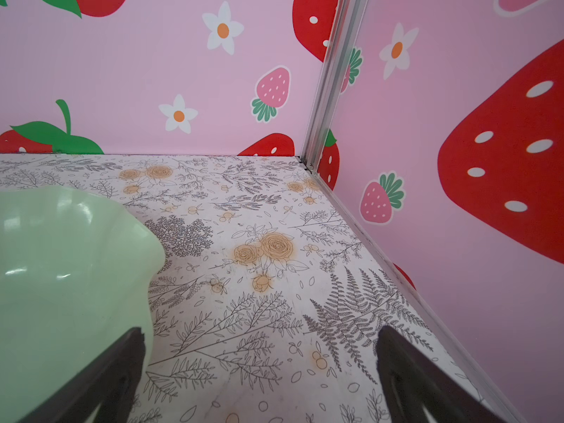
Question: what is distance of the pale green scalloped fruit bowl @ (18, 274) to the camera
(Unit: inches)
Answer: 7.2

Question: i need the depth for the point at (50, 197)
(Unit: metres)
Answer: 0.189

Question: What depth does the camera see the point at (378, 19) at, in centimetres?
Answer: 36.8

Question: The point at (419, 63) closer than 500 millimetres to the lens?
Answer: Yes.

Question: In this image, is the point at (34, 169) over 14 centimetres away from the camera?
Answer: Yes.

